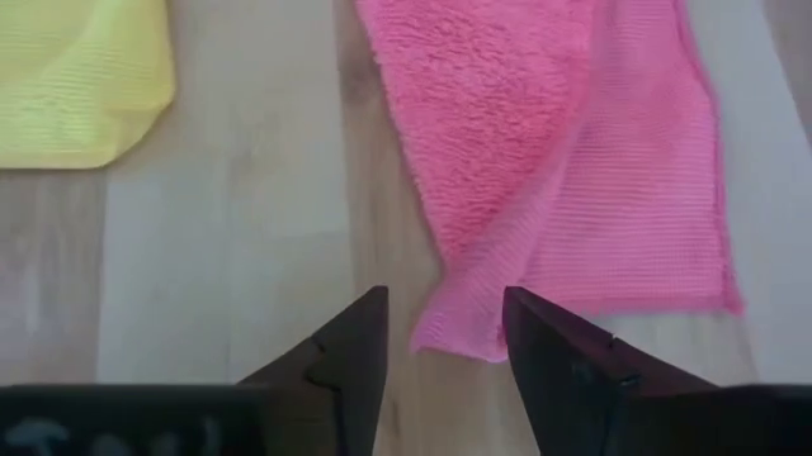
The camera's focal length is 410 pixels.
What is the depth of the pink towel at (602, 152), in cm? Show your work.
Actual size ≈ 11.4 cm
Endpoints: (416, 182), (717, 134)
Size in pixels = √((717 − 416)² + (182 − 134)²) = 305 px
Depth = focal length × actual size ÷ size in pixels = 410 × 11.4 ÷ 305 = 15.3 cm
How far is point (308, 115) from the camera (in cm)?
15.6
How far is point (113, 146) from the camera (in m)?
0.146
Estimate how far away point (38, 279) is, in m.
0.142
